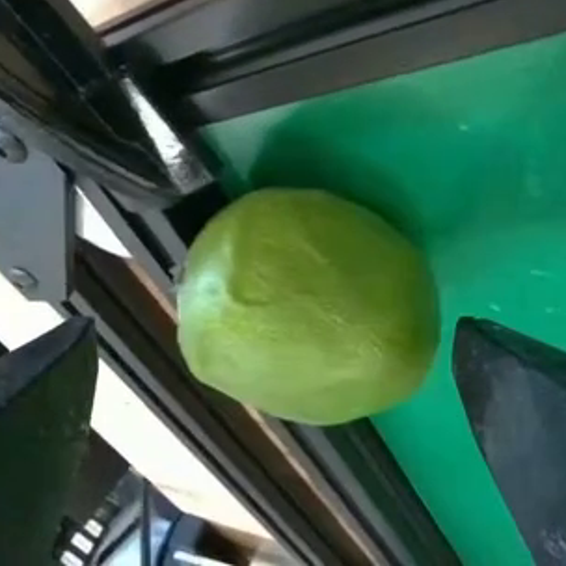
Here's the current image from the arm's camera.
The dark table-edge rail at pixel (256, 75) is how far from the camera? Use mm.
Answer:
95 millimetres
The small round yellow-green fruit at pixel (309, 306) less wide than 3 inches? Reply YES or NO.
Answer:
YES
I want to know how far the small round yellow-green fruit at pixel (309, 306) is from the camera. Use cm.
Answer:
10.3 centimetres
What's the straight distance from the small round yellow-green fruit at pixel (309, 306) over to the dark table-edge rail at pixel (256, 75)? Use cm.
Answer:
3.9 centimetres
